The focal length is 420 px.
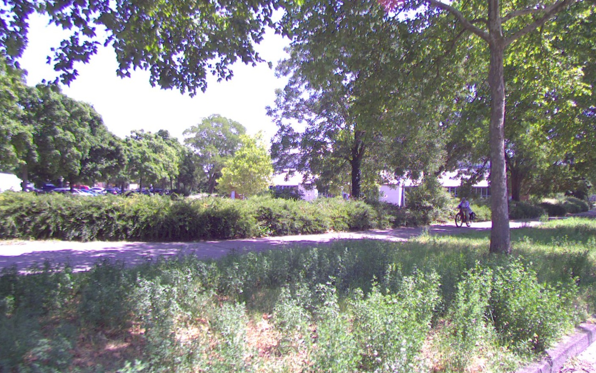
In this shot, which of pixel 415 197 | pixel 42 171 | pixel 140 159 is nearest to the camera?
pixel 415 197

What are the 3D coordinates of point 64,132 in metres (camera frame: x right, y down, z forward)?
(-16.96, -3.77, 30.40)

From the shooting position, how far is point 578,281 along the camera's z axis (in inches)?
281

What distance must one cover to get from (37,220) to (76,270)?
6.27 m

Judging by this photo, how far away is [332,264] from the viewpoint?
20.0 feet

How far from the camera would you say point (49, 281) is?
18.5ft

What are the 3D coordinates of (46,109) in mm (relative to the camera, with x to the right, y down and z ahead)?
(-18994, -5584, 31677)

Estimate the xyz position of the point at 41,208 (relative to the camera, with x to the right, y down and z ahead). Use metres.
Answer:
(-7.37, 0.60, 11.93)

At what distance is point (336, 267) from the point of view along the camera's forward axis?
6.75m

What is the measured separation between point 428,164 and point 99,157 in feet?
102

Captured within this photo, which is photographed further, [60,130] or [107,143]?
[107,143]

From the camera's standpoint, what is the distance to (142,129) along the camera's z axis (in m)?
66.8

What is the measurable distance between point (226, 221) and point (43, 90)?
25.9ft

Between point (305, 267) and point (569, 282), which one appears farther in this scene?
point (569, 282)

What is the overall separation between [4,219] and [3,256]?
10.1ft

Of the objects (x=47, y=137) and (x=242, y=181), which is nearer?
(x=47, y=137)

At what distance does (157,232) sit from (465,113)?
14.0 meters

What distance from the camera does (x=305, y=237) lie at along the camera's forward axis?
1434 cm

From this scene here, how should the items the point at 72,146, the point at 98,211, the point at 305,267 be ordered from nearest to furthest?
1. the point at 305,267
2. the point at 98,211
3. the point at 72,146

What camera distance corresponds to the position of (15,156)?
2692 cm

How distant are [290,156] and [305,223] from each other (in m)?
11.3

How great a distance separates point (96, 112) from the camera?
132 ft

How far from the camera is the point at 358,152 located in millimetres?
24886
